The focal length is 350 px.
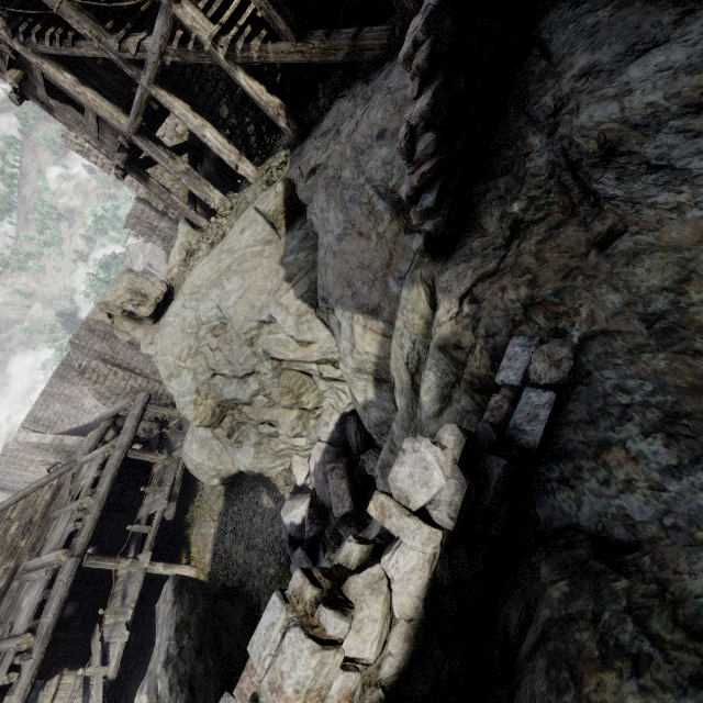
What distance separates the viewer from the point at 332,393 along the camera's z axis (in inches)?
325

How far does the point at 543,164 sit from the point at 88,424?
149 ft

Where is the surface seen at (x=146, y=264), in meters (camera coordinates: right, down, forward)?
(-33.84, -14.42, 58.06)

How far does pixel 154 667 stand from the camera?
8.38 meters

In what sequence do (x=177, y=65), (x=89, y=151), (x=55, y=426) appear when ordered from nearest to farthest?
1. (x=177, y=65)
2. (x=89, y=151)
3. (x=55, y=426)

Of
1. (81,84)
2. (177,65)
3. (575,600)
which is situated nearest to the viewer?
(575,600)

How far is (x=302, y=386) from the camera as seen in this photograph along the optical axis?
359 inches

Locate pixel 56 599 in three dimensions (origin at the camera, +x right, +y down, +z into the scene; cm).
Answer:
(-962, 808, 1147)

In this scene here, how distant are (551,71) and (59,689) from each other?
20.0m

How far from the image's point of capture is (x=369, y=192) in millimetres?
4648

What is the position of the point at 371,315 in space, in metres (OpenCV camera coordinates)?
(0.27, -0.47, 4.64)

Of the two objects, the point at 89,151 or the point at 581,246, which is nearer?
the point at 581,246

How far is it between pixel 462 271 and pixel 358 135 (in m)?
3.82

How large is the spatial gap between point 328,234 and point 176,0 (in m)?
5.02

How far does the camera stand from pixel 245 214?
9.02m

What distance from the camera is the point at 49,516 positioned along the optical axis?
14109mm

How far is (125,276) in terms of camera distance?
1218 cm

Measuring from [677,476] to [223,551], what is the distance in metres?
15.2

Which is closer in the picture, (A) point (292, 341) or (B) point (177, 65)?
(A) point (292, 341)

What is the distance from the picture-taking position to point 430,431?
1.85m

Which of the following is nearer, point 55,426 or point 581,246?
point 581,246

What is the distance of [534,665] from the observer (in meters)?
1.07

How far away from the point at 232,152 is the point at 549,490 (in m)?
10.4
